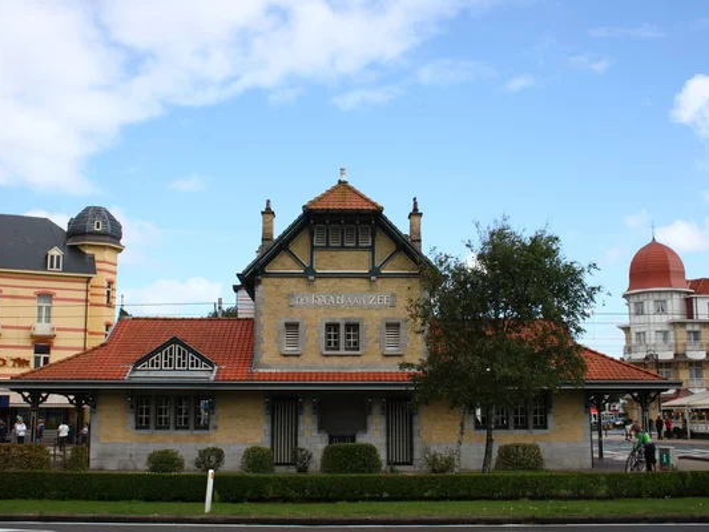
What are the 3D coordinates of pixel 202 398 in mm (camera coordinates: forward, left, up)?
(28828, 5348, -4670)

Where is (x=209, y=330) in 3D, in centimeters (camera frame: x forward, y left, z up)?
(3138, 557, -248)

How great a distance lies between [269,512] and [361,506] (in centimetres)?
230

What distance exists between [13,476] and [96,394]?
872 centimetres

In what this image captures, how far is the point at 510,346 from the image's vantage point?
23162 mm

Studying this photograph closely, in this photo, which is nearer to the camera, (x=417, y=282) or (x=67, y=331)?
(x=417, y=282)

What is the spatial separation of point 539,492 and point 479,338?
563cm

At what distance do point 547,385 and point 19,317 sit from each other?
36.3 m

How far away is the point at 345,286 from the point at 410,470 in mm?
6810

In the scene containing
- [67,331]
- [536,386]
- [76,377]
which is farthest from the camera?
[67,331]

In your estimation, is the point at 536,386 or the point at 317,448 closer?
the point at 536,386

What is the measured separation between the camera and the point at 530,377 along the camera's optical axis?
23.2 meters

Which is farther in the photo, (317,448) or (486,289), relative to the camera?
(317,448)

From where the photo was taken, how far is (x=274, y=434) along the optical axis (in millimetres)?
28641

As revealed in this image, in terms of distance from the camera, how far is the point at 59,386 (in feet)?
89.8

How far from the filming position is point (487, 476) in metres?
19.7

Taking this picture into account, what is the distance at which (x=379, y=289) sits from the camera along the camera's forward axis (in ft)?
96.2

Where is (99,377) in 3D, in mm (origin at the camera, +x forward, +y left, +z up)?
(27972, 8735, -3800)

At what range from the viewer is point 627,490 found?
775 inches

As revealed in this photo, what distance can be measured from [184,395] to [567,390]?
13485mm

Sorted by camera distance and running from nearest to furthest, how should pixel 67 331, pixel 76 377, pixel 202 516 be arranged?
pixel 202 516, pixel 76 377, pixel 67 331

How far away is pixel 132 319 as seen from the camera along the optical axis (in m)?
32.0

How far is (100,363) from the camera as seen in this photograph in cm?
2891
